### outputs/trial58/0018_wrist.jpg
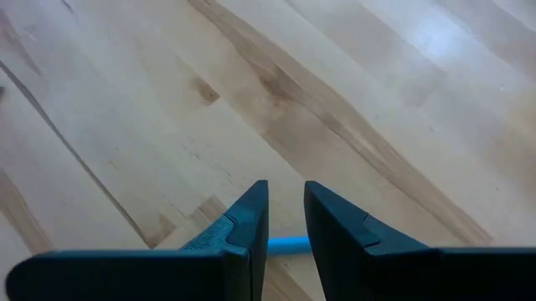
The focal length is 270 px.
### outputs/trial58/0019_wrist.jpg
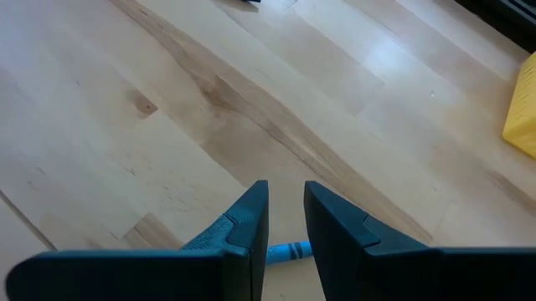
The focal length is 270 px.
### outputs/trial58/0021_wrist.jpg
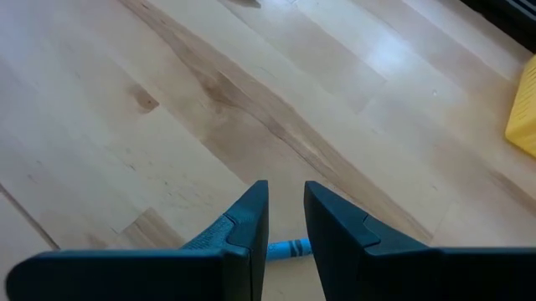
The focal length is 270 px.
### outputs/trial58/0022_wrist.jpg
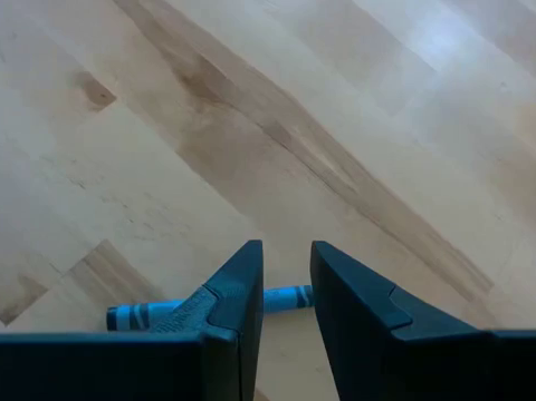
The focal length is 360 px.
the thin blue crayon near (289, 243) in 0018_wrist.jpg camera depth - 14.8 centimeters.
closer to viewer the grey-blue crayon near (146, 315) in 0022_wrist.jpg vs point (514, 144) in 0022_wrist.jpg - The grey-blue crayon near (146, 315) in 0022_wrist.jpg.
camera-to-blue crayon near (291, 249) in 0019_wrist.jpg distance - 14.4 centimeters.
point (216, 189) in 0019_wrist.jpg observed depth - 15.5 centimeters.
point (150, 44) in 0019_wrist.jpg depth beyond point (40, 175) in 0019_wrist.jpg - 4.2 centimeters.
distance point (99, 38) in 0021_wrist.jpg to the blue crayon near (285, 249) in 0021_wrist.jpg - 17.5 centimeters.
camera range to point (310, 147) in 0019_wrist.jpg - 17.5 centimeters.
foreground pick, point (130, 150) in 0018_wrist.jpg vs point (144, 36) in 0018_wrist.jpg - Point (130, 150) in 0018_wrist.jpg.
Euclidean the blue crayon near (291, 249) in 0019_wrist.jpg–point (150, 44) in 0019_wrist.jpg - 15.9 centimeters.
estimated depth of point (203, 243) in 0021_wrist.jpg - 6.0 centimeters.
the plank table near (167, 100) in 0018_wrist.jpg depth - 17.2 centimeters.
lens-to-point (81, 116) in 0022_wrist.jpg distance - 15.3 centimeters.
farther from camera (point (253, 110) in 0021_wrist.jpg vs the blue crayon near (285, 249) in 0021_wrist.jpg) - Point (253, 110) in 0021_wrist.jpg.
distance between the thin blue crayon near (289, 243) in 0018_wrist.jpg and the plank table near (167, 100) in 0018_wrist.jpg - 11.3 centimeters.
